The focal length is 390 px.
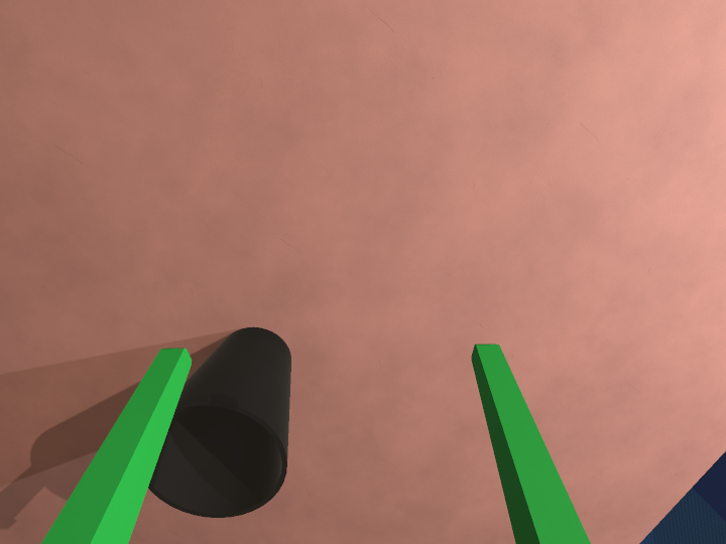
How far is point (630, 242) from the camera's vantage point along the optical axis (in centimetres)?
29.1

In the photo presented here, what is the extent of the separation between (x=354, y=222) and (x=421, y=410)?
17.6cm

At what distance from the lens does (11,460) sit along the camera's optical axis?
33.8 centimetres

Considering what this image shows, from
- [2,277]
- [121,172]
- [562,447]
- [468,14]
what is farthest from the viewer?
[562,447]

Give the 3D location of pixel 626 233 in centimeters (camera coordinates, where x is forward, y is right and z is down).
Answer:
(28.8, 19.7, -2.9)

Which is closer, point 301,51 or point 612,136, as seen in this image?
point 301,51

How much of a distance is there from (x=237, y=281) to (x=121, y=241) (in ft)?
0.279

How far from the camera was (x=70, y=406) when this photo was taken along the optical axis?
322 millimetres

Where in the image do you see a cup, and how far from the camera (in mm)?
[227,442], 269 mm

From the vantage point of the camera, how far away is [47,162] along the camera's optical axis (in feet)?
0.847

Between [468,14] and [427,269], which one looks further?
[427,269]

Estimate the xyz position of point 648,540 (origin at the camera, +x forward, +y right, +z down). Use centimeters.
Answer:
(142.2, 105.1, 98.8)

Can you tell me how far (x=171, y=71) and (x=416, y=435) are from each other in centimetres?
33.5

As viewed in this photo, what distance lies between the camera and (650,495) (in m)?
0.378

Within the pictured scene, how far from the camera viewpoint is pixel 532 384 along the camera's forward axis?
13.00 inches

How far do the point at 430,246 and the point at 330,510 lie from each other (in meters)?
0.273

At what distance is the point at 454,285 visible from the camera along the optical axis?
298mm

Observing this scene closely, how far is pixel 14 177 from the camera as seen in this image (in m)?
0.261
